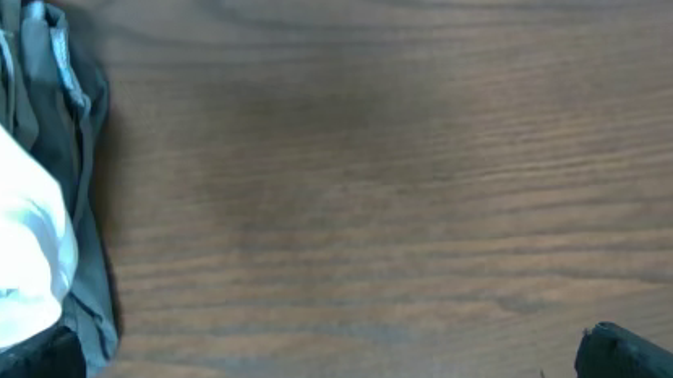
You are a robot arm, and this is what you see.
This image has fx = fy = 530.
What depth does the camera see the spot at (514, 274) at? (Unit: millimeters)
I'd estimate 330 mm.
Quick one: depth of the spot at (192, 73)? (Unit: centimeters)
Looks like 36.0 cm.
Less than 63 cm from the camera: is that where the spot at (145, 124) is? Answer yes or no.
Yes
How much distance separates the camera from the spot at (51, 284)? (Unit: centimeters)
Looks like 23.6 cm.
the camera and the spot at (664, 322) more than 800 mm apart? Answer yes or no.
No
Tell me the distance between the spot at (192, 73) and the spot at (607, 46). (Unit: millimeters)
About 298 mm.
